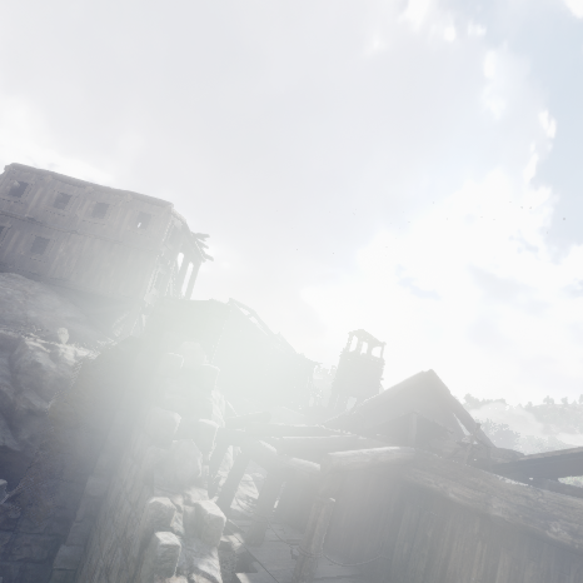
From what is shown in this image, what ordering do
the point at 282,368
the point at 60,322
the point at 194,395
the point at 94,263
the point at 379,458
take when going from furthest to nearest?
the point at 282,368 > the point at 94,263 > the point at 60,322 > the point at 379,458 > the point at 194,395

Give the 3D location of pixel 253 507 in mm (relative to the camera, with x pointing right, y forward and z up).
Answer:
(-1289, 13752, -7666)

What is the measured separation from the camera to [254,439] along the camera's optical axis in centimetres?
1164

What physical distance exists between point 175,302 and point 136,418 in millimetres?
2233

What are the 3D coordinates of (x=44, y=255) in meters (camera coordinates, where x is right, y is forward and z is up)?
(-12.53, 22.30, 1.65)

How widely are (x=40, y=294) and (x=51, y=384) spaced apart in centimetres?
907

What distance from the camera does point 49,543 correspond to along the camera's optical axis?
6689 mm

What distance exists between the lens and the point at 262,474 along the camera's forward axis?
80.6ft

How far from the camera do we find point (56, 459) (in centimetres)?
697

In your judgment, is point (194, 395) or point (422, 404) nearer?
point (194, 395)

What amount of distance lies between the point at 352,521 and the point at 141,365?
6.65 metres

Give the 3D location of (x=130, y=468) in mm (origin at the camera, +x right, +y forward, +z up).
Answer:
(-2308, 5934, -2620)

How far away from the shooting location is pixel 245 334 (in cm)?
3712

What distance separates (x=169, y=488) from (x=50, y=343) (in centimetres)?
1237

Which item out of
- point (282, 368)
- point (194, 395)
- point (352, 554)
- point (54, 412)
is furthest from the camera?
point (282, 368)

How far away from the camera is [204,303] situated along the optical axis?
822 centimetres

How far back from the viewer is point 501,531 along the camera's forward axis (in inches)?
264

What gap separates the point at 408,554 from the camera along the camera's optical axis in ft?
26.2

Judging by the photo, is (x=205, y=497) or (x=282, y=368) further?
(x=282, y=368)

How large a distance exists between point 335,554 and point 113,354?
742 cm

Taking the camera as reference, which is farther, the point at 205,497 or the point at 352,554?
the point at 352,554

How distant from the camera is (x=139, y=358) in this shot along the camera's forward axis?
24.4ft

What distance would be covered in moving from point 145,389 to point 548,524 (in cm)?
728
